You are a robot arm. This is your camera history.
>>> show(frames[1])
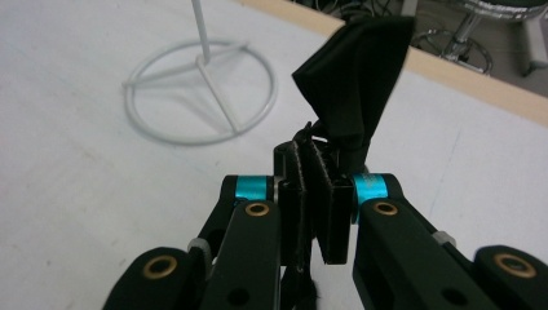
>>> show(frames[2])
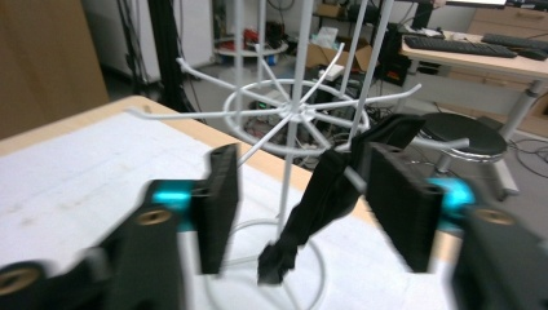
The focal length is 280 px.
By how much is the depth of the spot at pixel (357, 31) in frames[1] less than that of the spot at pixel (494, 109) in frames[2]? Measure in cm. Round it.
146 cm
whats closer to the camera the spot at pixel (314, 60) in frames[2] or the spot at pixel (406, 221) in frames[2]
the spot at pixel (406, 221) in frames[2]
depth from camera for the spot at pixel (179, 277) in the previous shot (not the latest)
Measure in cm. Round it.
5 cm
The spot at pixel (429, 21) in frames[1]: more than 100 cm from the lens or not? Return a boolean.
true
